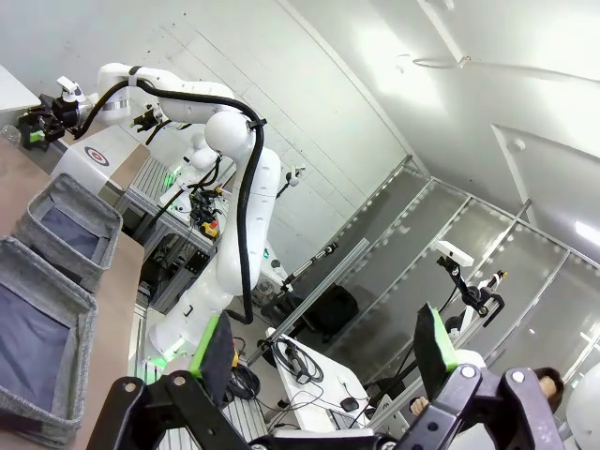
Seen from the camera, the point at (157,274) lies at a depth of 2.3 m.
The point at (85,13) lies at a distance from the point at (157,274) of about 2.7 m.
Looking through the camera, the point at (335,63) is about 3.4 m away.
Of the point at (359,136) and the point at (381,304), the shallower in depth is the point at (381,304).
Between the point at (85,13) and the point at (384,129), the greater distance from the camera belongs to the point at (384,129).
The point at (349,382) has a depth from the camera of 1.4 m.
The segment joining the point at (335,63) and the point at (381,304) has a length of 2.6 m.
